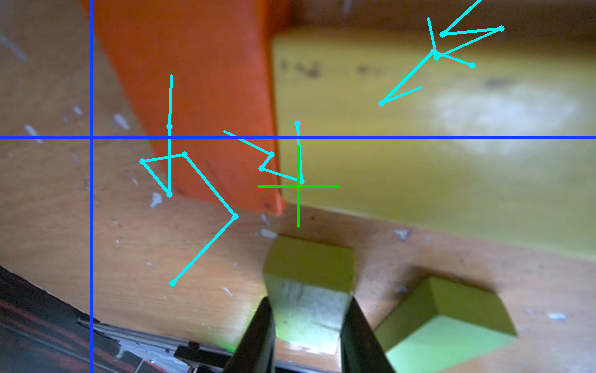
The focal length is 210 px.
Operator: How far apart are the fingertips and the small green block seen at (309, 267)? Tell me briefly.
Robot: The small green block seen at (309, 267) is 3.9 centimetres away.
